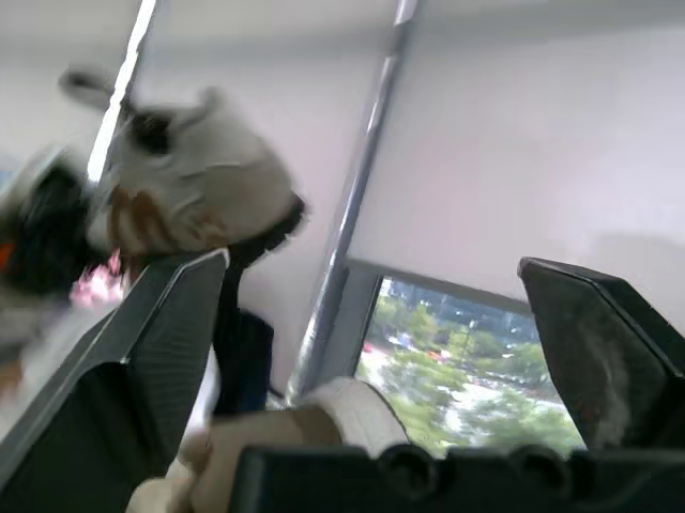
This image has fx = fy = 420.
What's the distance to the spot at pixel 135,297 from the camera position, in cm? 7.3cm
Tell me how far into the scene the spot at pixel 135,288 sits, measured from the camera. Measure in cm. 7.6cm
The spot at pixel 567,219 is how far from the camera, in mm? 821mm
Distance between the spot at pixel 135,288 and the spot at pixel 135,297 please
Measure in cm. 0.4cm
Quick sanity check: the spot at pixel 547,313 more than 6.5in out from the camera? no
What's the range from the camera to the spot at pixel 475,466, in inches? 2.0in
